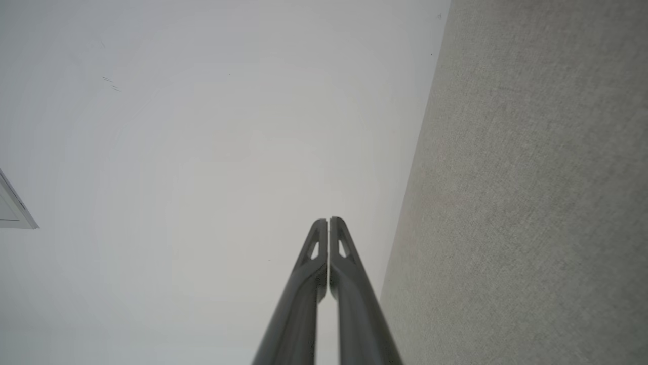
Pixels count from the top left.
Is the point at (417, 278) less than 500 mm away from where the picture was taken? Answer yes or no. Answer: Yes.
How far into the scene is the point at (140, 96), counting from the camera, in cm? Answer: Somewhere near 50.5 cm.
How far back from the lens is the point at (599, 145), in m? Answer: Its depth is about 0.125 m.
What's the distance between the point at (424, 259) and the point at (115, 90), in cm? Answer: Estimated: 64.8 cm.
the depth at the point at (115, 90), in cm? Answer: 49.6 cm or so.
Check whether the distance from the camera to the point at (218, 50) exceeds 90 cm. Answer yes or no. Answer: No.
